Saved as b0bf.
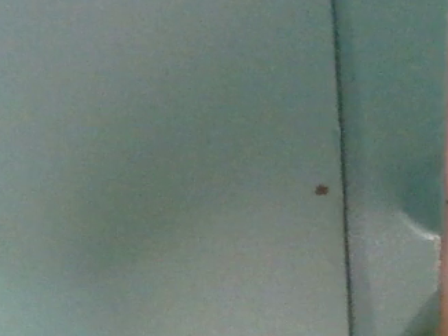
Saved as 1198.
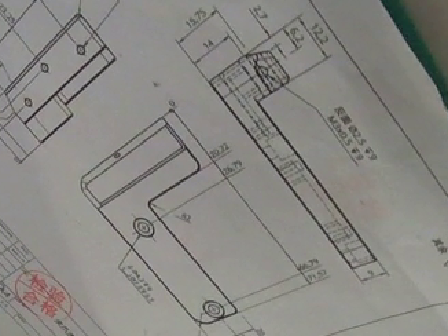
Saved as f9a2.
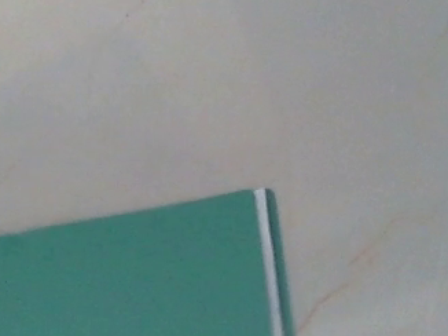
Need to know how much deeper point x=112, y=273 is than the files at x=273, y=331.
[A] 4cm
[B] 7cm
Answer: A
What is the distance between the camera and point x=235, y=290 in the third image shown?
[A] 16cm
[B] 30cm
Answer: B
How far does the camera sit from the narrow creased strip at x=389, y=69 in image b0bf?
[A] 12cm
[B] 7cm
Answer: B
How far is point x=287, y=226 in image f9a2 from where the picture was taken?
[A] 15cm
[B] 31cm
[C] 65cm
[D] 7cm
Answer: B
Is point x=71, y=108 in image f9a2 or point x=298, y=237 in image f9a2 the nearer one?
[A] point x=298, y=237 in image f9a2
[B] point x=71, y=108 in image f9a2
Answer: A
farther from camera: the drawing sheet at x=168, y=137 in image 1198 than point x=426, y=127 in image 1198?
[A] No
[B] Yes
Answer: B
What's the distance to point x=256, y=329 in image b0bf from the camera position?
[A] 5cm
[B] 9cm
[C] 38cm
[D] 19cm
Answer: B
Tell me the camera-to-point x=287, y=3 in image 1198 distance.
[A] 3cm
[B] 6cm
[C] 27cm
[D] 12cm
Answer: D
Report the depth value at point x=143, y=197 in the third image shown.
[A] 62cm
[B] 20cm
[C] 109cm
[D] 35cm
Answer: D
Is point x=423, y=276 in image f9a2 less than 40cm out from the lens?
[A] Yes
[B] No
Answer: A
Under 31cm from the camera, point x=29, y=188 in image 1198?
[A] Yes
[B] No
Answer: A
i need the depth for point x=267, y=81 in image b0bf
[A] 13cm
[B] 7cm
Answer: B
